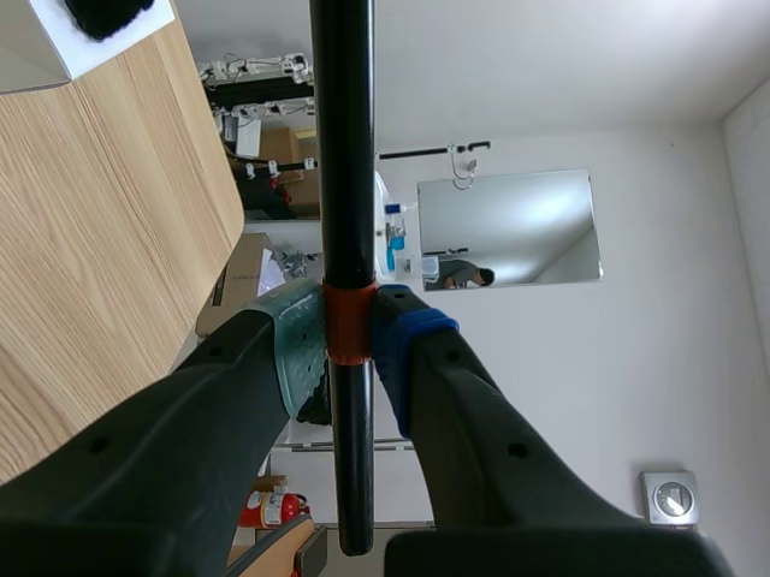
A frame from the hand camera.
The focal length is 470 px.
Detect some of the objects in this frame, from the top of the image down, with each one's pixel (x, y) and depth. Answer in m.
1. white box: [42, 46], 0.246 m
2. white box: [248, 129], 2.099 m
3. cardboard box: [282, 146], 2.346 m
4. rectangular wall mirror: [539, 227], 2.628 m
5. cardboard box: [250, 260], 2.105 m
6. cardboard box: [266, 483], 2.427 m
7. red fire extinguisher: [262, 510], 2.205 m

